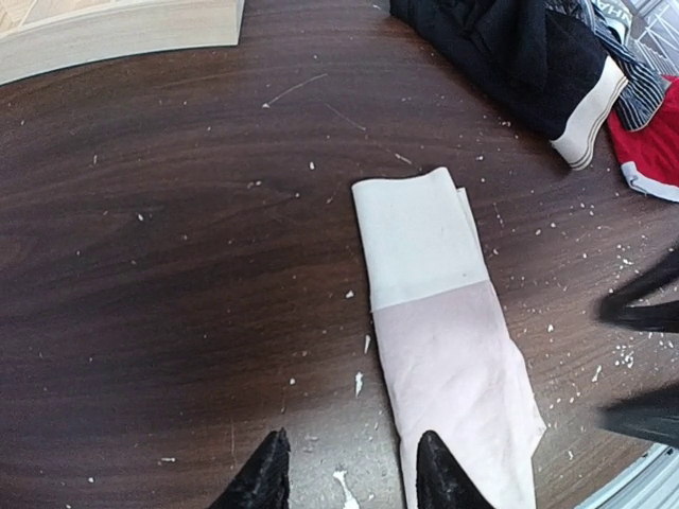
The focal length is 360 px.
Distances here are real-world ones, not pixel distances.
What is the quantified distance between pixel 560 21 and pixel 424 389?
34.5 cm

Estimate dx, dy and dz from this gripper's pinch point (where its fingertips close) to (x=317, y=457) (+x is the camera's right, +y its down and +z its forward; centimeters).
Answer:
(-1.8, 5.4, 8.3)

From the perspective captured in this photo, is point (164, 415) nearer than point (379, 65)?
Yes

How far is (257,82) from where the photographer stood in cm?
21.8

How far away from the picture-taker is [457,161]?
9.24 inches

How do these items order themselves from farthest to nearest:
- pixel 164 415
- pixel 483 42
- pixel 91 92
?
pixel 483 42
pixel 91 92
pixel 164 415

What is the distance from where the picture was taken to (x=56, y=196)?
0.175 m

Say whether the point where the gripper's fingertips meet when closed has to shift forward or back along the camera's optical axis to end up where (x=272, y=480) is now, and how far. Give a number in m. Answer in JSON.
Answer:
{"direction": "back", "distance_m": 0.021}

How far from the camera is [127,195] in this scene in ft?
0.607

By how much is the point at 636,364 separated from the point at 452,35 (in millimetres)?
326

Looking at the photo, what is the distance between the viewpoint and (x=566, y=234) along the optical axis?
0.243 meters

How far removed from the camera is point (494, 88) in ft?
0.818

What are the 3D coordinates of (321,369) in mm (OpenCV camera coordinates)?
(-15, 57, 188)

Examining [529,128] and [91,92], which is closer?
[91,92]

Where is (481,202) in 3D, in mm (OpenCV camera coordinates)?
(91, -43, 231)

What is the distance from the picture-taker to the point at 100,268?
6.82 inches

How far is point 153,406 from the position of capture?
164 millimetres

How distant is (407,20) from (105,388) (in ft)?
1.138

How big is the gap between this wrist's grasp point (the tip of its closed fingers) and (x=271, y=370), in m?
0.099

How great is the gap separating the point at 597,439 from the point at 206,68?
0.410 metres

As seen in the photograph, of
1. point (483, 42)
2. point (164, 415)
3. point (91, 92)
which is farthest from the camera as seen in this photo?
point (483, 42)

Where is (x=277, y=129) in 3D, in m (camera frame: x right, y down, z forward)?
(-0.046, -0.086, 0.213)

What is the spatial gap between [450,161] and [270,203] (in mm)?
125

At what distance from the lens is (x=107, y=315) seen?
169 millimetres

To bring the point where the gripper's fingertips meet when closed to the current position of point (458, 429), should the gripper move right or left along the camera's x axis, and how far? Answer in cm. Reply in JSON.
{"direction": "right", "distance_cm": 6.4}

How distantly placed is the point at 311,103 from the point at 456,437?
9.10 inches

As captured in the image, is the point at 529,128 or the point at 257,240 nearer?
the point at 257,240
